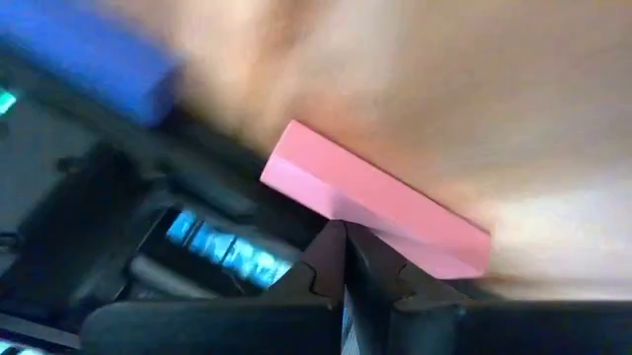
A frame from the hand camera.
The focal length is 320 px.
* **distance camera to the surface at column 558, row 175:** 75 mm
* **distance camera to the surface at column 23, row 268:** 86 mm
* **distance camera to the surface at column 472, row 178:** 90 mm
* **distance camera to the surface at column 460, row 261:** 98 mm
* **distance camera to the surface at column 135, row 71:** 96 mm
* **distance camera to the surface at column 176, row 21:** 86 mm
